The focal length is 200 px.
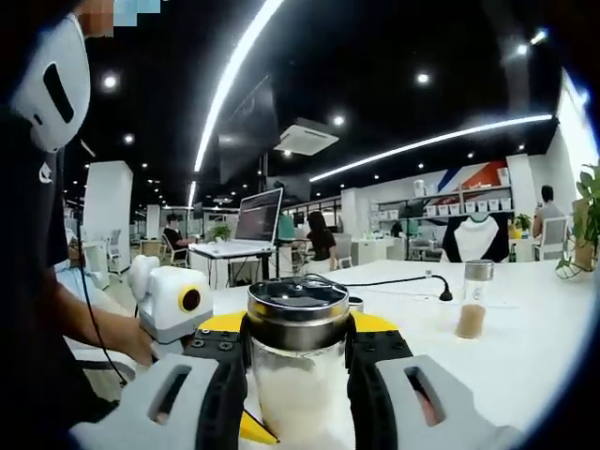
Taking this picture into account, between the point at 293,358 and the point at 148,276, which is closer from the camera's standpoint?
the point at 293,358

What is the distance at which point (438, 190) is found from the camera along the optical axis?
408.7cm

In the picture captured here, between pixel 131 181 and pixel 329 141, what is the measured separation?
4859mm

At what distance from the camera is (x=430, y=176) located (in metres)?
4.29

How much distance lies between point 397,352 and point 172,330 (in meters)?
0.17

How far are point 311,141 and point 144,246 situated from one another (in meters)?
4.86

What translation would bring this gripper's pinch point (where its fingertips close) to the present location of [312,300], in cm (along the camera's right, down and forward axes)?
(-0.4, -1.9, -3.6)

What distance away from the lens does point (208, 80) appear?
5.903ft

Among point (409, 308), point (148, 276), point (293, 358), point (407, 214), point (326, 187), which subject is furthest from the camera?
point (326, 187)

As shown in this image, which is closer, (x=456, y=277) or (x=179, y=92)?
(x=456, y=277)

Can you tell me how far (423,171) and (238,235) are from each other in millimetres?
5186

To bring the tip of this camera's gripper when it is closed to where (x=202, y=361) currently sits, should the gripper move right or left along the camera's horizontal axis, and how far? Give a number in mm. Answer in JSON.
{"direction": "left", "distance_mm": 46}

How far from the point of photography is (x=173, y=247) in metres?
2.98

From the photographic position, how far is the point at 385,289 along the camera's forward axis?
538 millimetres

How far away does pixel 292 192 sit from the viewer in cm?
213.0

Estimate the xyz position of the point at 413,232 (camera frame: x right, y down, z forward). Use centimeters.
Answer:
(210.4, 14.6, 318.5)

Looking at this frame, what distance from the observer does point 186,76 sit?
162.3 centimetres

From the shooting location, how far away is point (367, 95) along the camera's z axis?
226.5 cm

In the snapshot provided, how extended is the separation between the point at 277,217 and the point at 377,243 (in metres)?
2.84

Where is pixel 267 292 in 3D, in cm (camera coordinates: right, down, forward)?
(-1.6, 3.6, 10.0)

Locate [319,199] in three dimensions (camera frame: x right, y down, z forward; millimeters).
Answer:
(586, -734, 5597)

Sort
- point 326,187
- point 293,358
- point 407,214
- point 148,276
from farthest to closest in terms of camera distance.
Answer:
point 326,187 > point 407,214 > point 148,276 > point 293,358

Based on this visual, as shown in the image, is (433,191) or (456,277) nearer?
(456,277)

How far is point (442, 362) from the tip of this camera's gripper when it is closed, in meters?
0.22

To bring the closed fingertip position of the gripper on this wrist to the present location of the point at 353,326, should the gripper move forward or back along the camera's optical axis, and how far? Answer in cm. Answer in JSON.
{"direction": "back", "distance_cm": 3.9}

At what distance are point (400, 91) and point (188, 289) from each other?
311.3cm

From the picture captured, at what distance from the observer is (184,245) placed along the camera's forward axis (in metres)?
3.06
